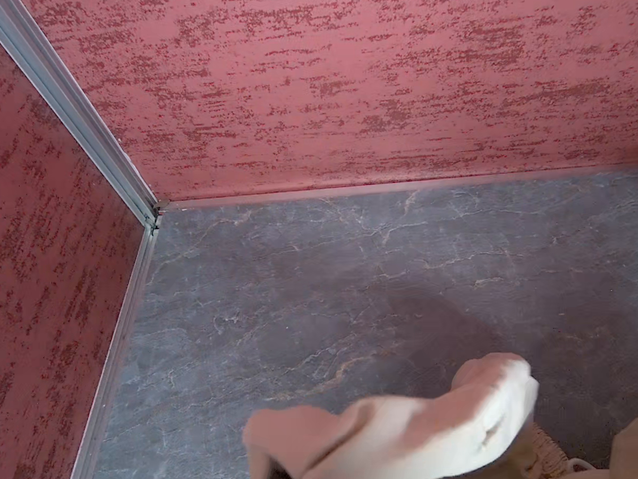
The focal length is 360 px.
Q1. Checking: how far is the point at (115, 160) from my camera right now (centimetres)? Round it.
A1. 56

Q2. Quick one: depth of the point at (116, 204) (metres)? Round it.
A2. 0.59

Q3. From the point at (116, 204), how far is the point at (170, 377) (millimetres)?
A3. 299

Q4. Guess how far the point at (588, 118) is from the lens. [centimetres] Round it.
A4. 53

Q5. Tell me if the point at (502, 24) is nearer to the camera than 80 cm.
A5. Yep.

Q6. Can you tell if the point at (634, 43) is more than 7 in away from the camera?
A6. Yep.

